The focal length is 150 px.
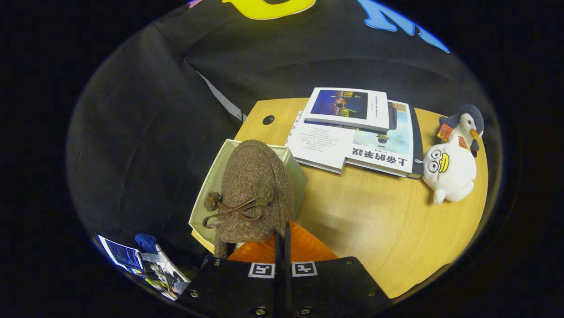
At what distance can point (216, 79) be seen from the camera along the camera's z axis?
0.74 meters

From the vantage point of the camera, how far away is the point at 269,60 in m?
0.52

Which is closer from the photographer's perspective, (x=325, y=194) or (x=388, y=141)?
(x=388, y=141)

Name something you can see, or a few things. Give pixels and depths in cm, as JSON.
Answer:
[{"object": "round wooden table", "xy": [388, 223], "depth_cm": 26.7}]

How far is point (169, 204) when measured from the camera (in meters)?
0.72

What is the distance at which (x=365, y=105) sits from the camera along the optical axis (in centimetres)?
34.3

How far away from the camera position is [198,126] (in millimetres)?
819

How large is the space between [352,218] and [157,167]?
0.98 m

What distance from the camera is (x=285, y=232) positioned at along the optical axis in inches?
4.39

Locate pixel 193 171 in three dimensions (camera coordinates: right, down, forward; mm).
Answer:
(-575, 91, 849)

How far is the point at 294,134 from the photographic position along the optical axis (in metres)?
0.43

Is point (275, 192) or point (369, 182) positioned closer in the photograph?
point (275, 192)

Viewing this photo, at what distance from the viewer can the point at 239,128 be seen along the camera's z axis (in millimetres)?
1062

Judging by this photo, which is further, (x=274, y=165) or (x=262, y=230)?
(x=274, y=165)

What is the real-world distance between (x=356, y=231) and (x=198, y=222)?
0.41 metres

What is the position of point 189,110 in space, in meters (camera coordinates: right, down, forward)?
(-0.570, -0.349, 0.751)

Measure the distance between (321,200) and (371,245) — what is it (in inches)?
7.92

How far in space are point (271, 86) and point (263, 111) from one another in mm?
156
